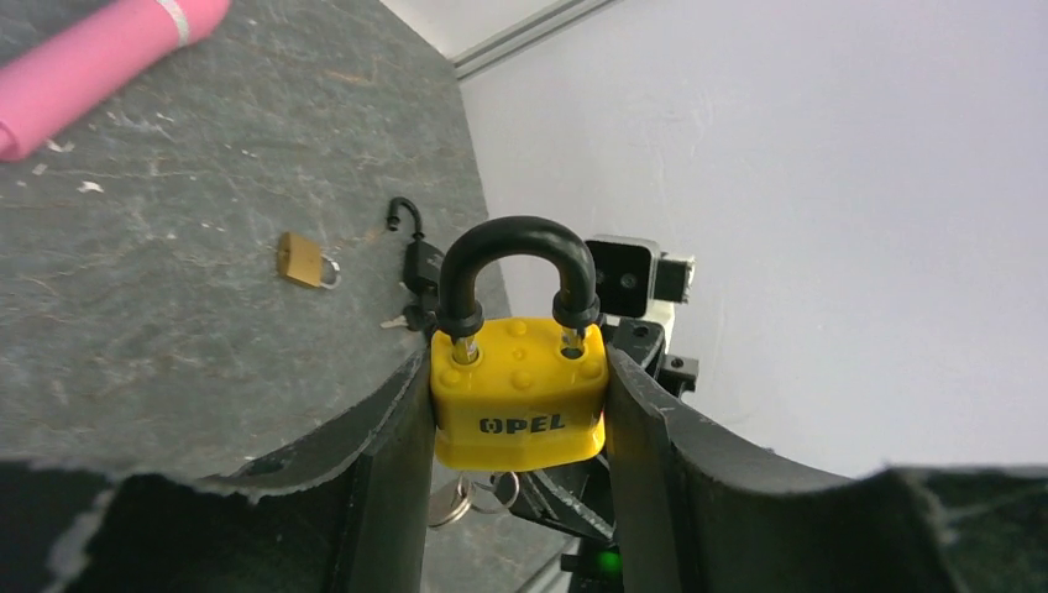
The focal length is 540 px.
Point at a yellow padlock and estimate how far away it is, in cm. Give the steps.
Pixel: (518, 377)
Endpoints: (431, 344), (602, 344)
Apparent size = 602 − 431 = 171 px
True size ≈ 4.2 cm
Depth = focal length × true size / apparent size = 540 × 4.2 / 171 = 13.3 cm
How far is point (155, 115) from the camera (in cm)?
33.9
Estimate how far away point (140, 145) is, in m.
0.325
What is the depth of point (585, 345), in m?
0.132
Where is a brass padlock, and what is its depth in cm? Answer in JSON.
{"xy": [299, 258], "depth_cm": 39.9}
